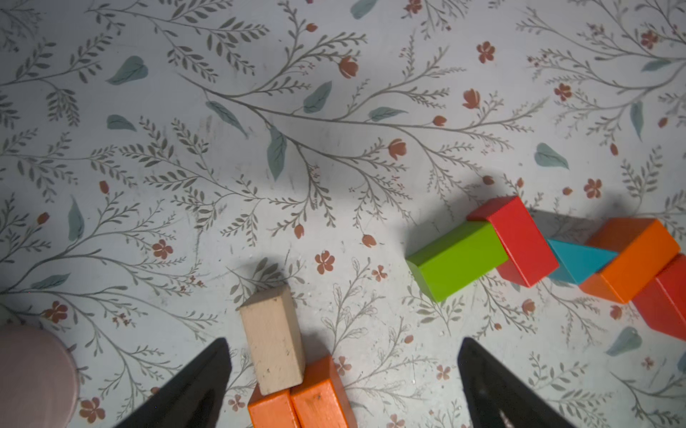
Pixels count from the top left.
What is the true 3D distance from the surface at x=189, y=142 to the tan brick at x=273, y=338? (Unit: centimetres)
15.4
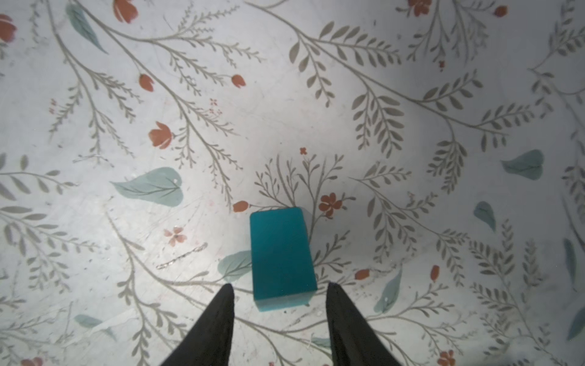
What is the true 3D distance from the surface at x=322, y=74 to the surface at x=339, y=18? (Unit: centimetres)
2.8
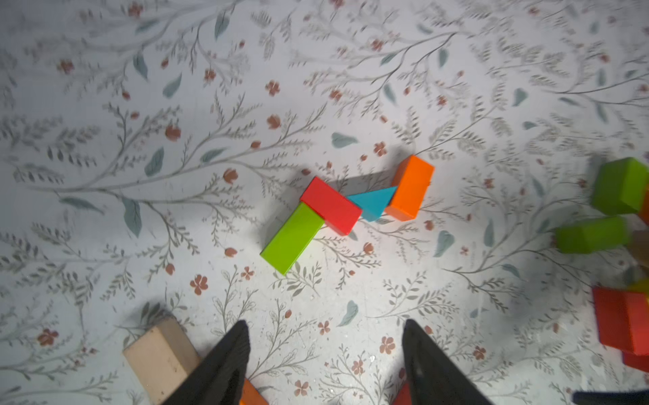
What is the true 3D distance from the surface at x=357, y=267 to the teal wedge at x=372, y=204? (Unit: centimetres)
6.7
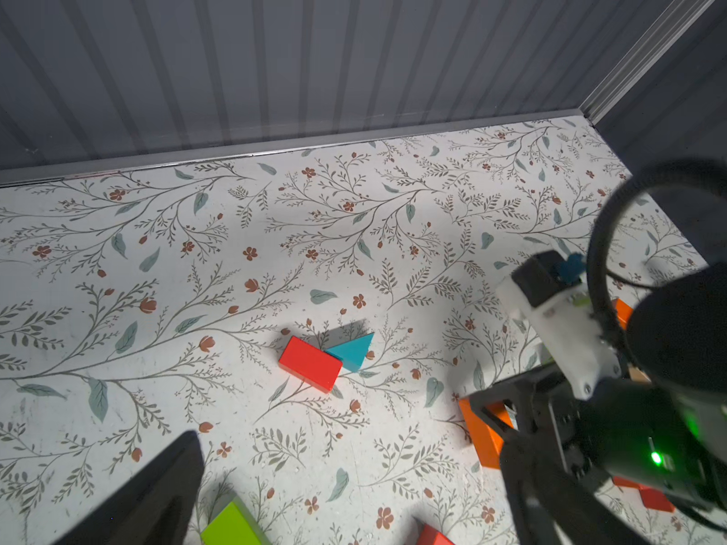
What is the true 3D distance from the surface at x=362, y=226 to the surface at x=384, y=420? (Unit: centimetres)
22.7
